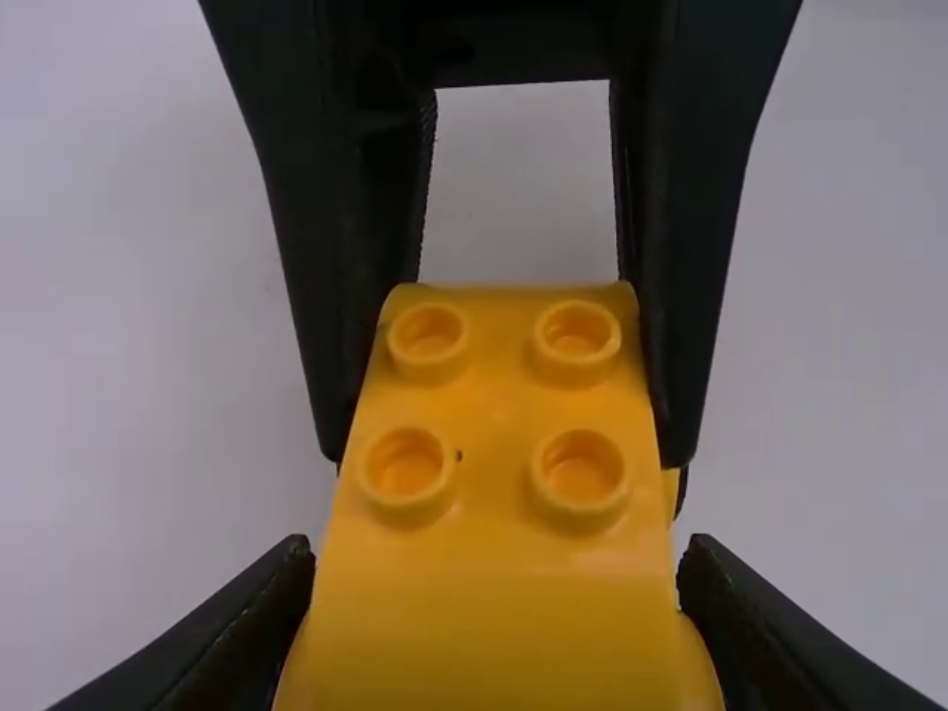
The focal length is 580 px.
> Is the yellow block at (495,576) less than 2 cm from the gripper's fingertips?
no
